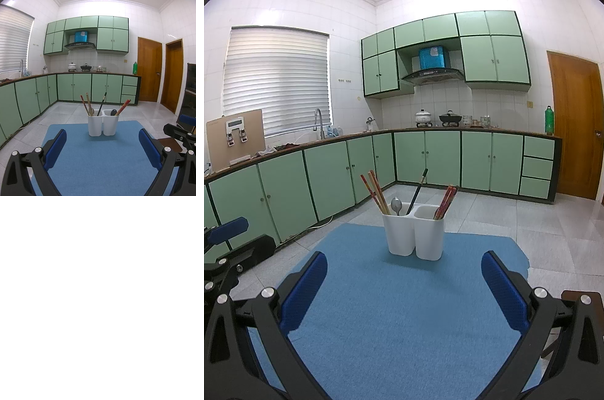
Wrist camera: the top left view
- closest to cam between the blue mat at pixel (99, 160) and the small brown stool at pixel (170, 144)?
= blue mat
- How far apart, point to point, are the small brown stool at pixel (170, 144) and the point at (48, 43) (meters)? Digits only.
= 3.276
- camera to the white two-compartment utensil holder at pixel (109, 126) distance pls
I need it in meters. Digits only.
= 0.444
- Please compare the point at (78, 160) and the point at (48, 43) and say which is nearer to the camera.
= point at (78, 160)
